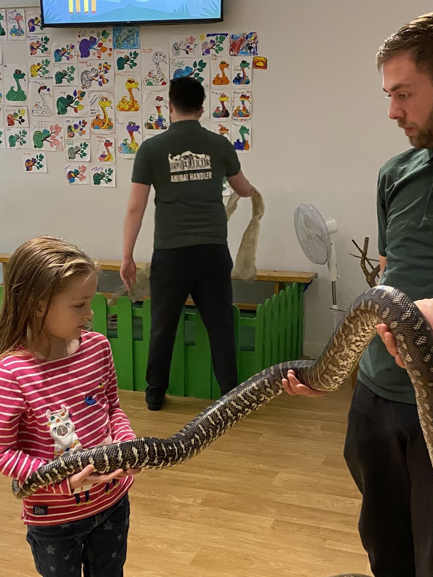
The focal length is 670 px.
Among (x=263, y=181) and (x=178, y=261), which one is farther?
(x=263, y=181)

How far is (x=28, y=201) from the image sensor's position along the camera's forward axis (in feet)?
19.4

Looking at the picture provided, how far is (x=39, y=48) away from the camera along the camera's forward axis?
223 inches

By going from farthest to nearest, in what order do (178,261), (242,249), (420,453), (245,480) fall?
(242,249)
(178,261)
(245,480)
(420,453)

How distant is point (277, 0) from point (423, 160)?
385 cm

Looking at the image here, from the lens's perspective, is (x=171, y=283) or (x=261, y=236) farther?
(x=261, y=236)

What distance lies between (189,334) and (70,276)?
2.78 meters

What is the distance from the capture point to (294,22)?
503 centimetres

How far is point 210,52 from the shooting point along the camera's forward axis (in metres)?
5.23

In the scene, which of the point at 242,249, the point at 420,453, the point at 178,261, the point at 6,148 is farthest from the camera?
the point at 6,148

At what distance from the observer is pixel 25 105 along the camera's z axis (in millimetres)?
5779

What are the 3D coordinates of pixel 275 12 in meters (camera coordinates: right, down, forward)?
(0.43, -1.96, 5.06)

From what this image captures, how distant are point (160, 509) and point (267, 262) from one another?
111 inches

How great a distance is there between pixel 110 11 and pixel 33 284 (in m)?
4.26

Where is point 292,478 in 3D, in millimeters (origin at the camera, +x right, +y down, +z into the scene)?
(368, 925, 3192)

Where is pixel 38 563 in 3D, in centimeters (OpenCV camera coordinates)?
(-45, 70, 167)

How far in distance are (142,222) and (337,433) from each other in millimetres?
2580

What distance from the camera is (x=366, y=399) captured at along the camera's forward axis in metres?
1.74

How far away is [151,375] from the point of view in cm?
411

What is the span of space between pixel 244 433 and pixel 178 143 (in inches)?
65.6

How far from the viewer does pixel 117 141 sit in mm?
5565

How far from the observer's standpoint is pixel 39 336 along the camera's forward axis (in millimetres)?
1639

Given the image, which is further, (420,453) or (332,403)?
(332,403)
